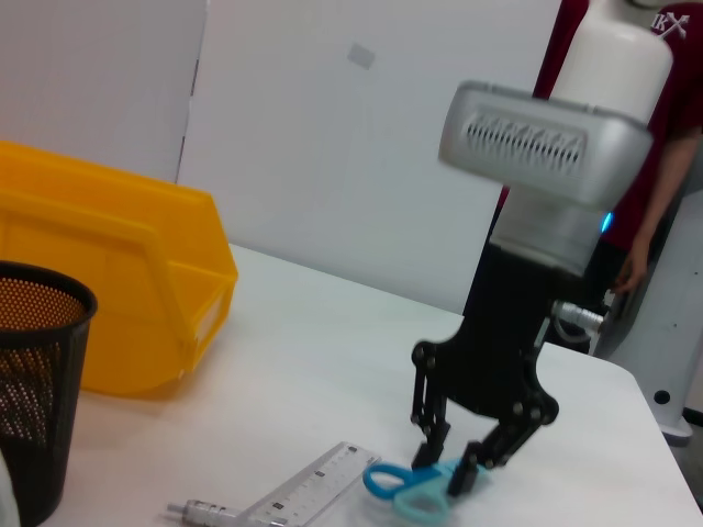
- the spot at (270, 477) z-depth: 39.8 cm
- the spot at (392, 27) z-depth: 79.0 cm
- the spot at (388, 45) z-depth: 79.5 cm
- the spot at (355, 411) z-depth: 50.2 cm
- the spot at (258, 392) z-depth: 49.3 cm
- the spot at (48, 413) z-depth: 29.7 cm
